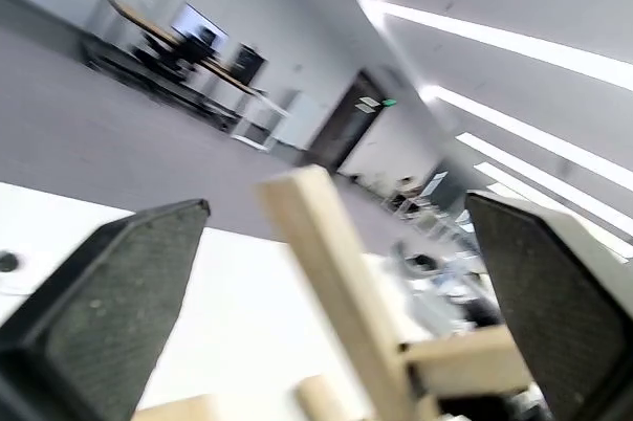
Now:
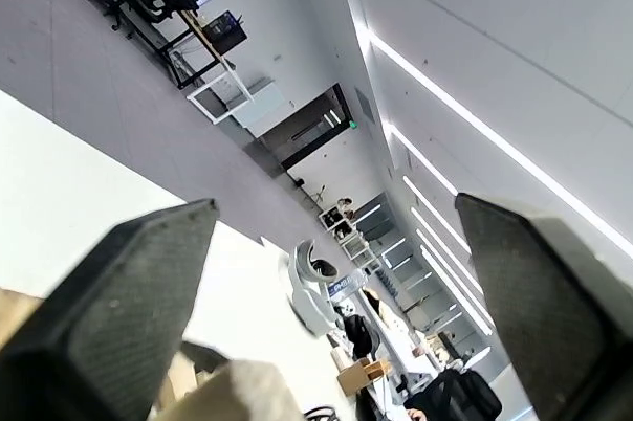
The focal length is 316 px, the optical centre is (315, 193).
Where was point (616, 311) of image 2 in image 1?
on the gripper
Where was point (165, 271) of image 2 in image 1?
on the gripper
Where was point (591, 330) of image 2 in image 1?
on the gripper
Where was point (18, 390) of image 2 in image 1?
on the gripper
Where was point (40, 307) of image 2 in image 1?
on the gripper
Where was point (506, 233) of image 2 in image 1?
on the gripper
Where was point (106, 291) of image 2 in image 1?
on the gripper
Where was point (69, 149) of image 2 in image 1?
hidden
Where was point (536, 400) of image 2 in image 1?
on the gripper
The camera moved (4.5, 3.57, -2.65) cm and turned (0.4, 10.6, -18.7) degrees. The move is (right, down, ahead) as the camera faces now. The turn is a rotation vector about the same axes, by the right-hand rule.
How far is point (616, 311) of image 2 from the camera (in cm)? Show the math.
Match in image 1: it moves with the camera, so can't triangulate
Depth ≈ 4.6 cm
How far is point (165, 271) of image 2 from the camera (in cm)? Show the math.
Match in image 1: it moves with the camera, so can't triangulate
Depth ≈ 6.9 cm
